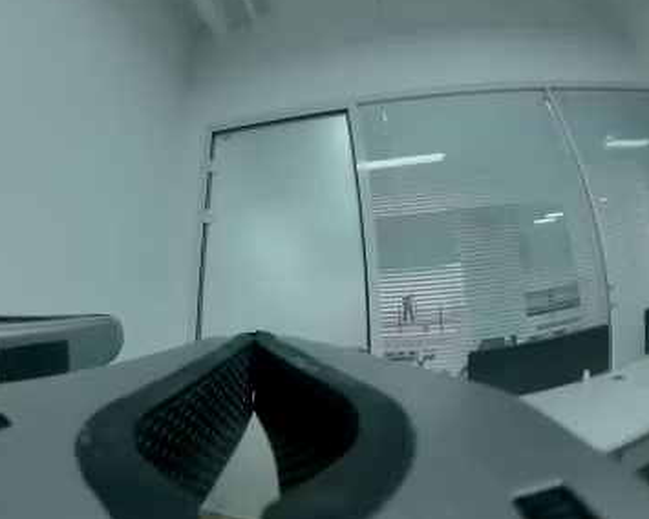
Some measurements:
Input: Where in the image can you see the door? If it isn't there, say "NOT_FOUND".
Output: (282, 245)
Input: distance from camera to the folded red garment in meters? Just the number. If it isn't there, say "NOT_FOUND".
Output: NOT_FOUND
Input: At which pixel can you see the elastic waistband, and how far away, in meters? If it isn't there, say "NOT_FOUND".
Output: NOT_FOUND
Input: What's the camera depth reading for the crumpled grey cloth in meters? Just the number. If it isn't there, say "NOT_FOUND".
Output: NOT_FOUND
